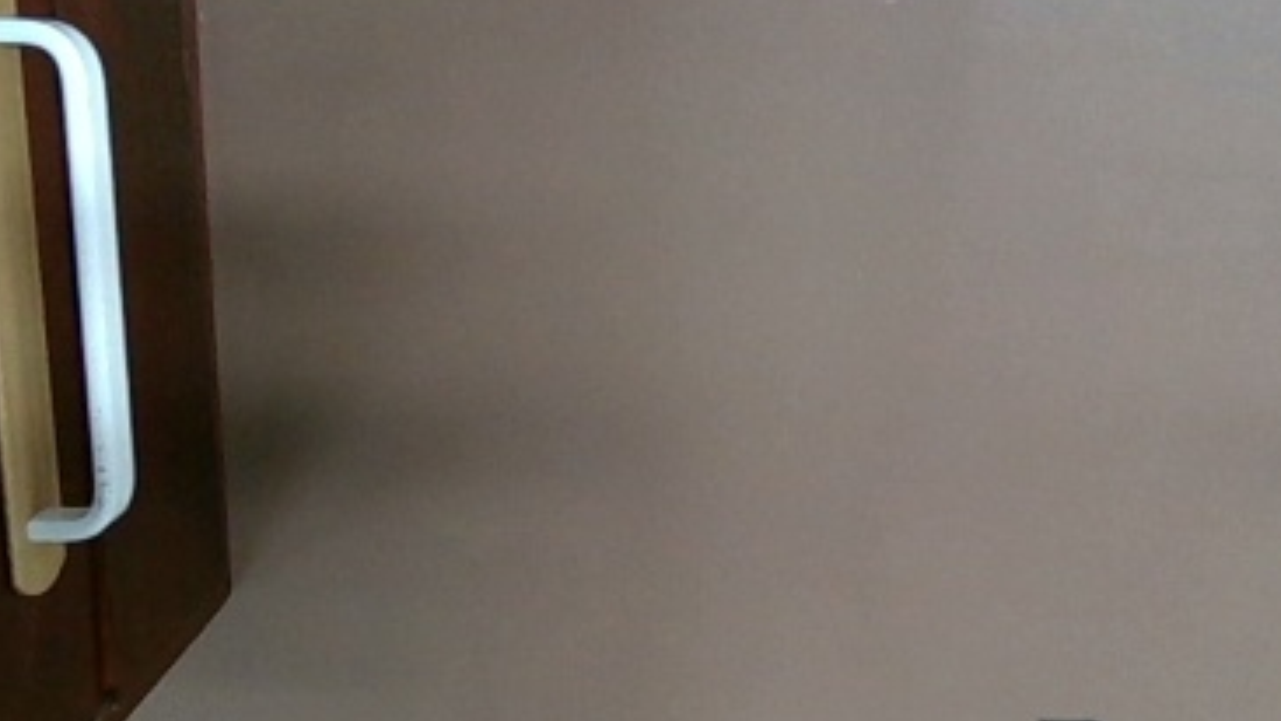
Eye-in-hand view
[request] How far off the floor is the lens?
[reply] approximately 0.566 m
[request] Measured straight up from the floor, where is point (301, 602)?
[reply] approximately 0.000 m
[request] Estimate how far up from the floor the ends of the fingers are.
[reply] approximately 0.419 m
